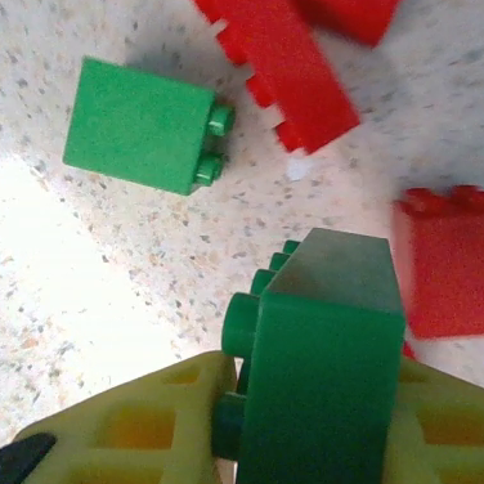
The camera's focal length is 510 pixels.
The green block at x=325, y=367 is at a depth of 66 mm.
Judging from the image, the green cube at x=139, y=126 is about 50 mm long.
The z-distance from the camera to the red square block at x=457, y=259 is 149 mm.
The real-world width of the green cube at x=139, y=126 is close to 31 mm.
The estimated distance from the red square block at x=457, y=259 to the long red brick at x=272, y=58 is 80 mm.
